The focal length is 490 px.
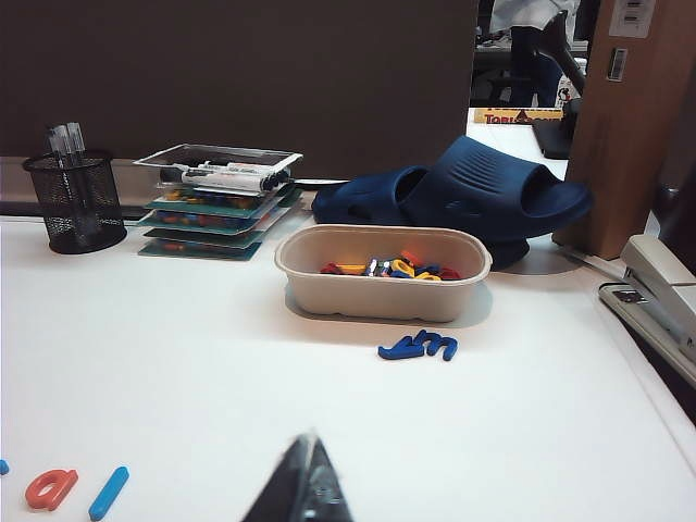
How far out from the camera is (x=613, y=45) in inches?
18.40

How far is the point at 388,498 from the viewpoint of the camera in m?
0.276

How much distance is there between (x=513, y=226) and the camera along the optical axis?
48.1 cm

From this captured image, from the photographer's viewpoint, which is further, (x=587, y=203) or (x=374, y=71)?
(x=374, y=71)

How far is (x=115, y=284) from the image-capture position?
1.640ft

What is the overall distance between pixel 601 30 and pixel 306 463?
46.8 centimetres

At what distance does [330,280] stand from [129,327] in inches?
7.08

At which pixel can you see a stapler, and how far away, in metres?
[658, 287], 0.393 metres

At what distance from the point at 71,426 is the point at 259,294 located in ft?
0.641

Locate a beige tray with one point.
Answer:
(381, 273)

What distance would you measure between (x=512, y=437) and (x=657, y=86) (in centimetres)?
35.4

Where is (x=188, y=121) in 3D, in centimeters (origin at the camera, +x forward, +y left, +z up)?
(70.8, 23.6, 19.7)

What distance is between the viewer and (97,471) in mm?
294

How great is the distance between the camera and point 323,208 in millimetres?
617

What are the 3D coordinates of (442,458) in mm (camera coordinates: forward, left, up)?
(300, -53, -120)

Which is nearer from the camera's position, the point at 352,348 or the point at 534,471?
the point at 534,471

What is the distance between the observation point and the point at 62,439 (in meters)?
0.316

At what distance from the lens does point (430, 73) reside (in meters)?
0.653

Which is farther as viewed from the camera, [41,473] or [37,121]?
[37,121]
